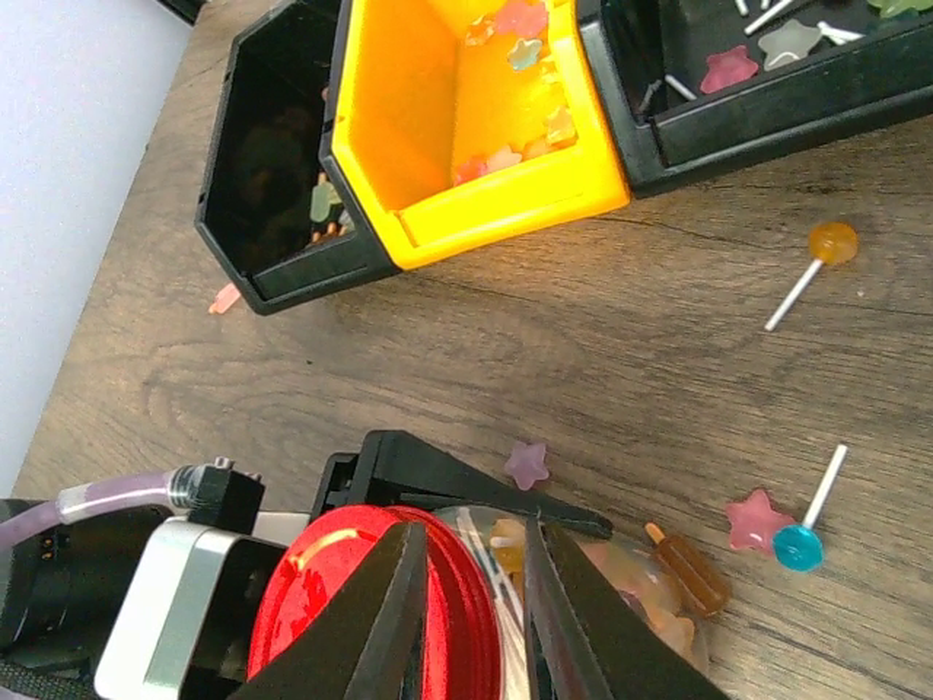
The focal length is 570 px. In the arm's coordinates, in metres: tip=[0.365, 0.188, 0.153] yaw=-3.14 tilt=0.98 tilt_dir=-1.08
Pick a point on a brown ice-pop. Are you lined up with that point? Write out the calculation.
Brown ice-pop: pixel (707, 591)
Going straight down, the gripper lands at: (691, 568)
Error right in the image ≈ 0.005 m
Error up in the image ≈ -0.007 m
Image right, in the arm's axes = (cos(yaw), sin(yaw)) = (cos(-3.14), sin(-3.14)) = (-1.000, -0.002)
Image up, in the arm's axes = (-sin(yaw), cos(yaw)) = (0.002, -1.000)
Move = error right × image right + error up × image up = 0.005 × (-1.000, -0.002) + (-0.007) × (0.002, -1.000) = (-0.005, 0.007) m
New position = tip + move = (0.365, 0.188) + (-0.005, 0.007) = (0.360, 0.195) m
Length of the move = √((-0.005)² + 0.007²) = 0.009 m
Lined up (within 0.02 m)? 0.009 < 0.02, so yes
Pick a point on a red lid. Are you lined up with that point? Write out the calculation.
Red lid: pixel (461, 633)
Going straight down, the gripper lands at: (691, 568)
Error right in the image ≈ -0.010 m
Error up in the image ≈ -0.013 m
Image right, in the arm's axes = (cos(yaw), sin(yaw)) = (cos(-3.14), sin(-3.14)) = (-1.000, -0.002)
Image up, in the arm's axes = (-sin(yaw), cos(yaw)) = (0.002, -1.000)
Move = error right × image right + error up × image up = -0.010 × (-1.000, -0.002) + (-0.013) × (0.002, -1.000) = (0.010, 0.013) m
New position = tip + move = (0.365, 0.188) + (0.010, 0.013) = (0.375, 0.201) m
Length of the move = √(0.010² + 0.013²) = 0.016 m
Lined up (within 0.02 m)? 0.016 < 0.02, so yes
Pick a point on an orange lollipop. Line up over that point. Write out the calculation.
Orange lollipop: pixel (834, 241)
Going straight down, the gripper lands at: (691, 568)
Error right in the image ≈ 0.065 m
Error up in the image ≈ 0.103 m
Image right, in the arm's axes = (cos(yaw), sin(yaw)) = (cos(-3.14), sin(-3.14)) = (-1.000, -0.002)
Image up, in the arm's axes = (-sin(yaw), cos(yaw)) = (0.002, -1.000)
Move = error right × image right + error up × image up = 0.065 × (-1.000, -0.002) + 0.103 × (0.002, -1.000) = (-0.065, -0.103) m
New position = tip + move = (0.365, 0.188) + (-0.065, -0.103) = (0.300, 0.085) m
Length of the move = √((-0.065)² + (-0.103)²) = 0.122 m
Lined up to begin with (within 0.02 m)? 0.122 ≥ 0.02, so no
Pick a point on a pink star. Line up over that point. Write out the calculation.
Pink star: pixel (755, 521)
Going straight down, the gripper lands at: (691, 568)
Error right in the image ≈ 0.023 m
Error up in the image ≈ 0.015 m
Image right, in the arm's axes = (cos(yaw), sin(yaw)) = (cos(-3.14), sin(-3.14)) = (-1.000, -0.002)
Image up, in the arm's axes = (-sin(yaw), cos(yaw)) = (0.002, -1.000)
Move = error right × image right + error up × image up = 0.023 × (-1.000, -0.002) + 0.015 × (0.002, -1.000) = (-0.023, -0.015) m
New position = tip + move = (0.365, 0.188) + (-0.023, -0.015) = (0.342, 0.173) m
Length of the move = √((-0.023)² + (-0.015)²) = 0.027 m
Lined up to begin with (within 0.02 m)? 0.027 ≥ 0.02, so no
